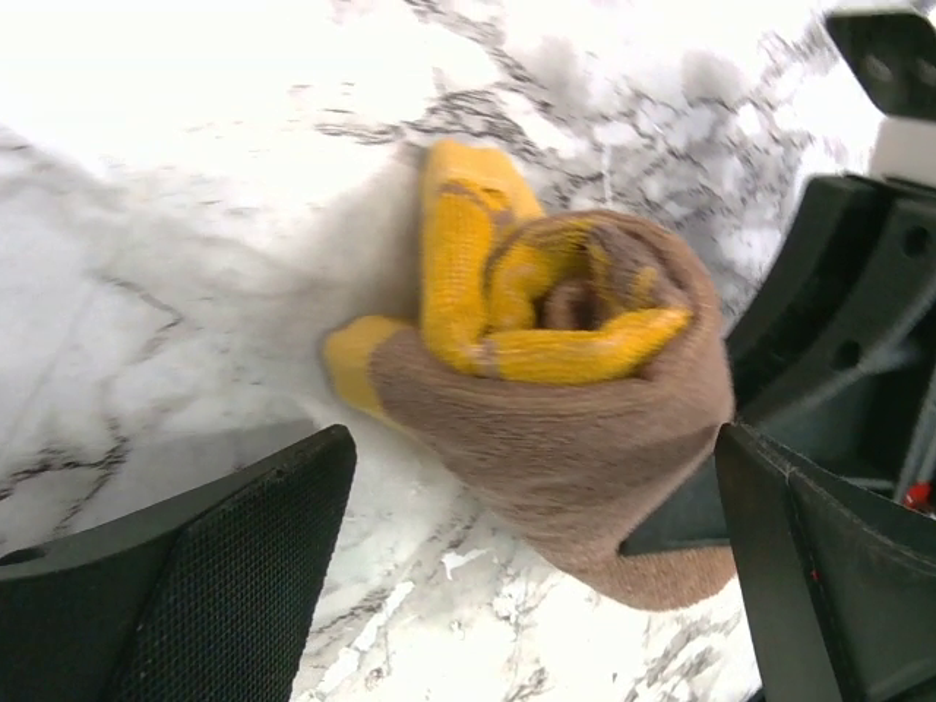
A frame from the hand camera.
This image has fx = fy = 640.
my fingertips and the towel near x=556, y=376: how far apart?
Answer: 3.3 cm.
